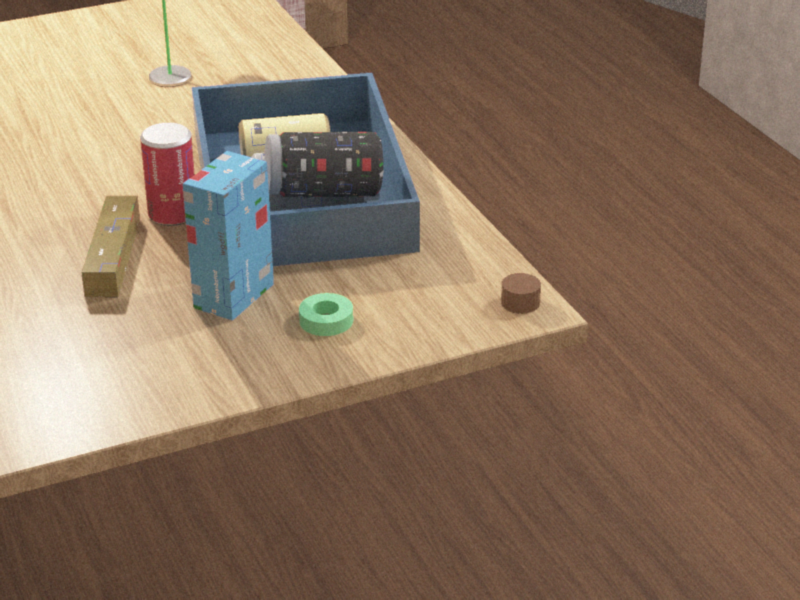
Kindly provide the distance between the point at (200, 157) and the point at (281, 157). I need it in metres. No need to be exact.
0.2 m

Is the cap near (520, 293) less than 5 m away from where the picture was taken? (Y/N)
Y

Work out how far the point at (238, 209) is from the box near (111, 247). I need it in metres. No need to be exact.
0.2 m

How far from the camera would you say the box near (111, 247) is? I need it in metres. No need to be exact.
2.1 m

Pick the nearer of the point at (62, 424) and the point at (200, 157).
The point at (62, 424)

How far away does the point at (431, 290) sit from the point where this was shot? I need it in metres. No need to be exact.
2.1 m

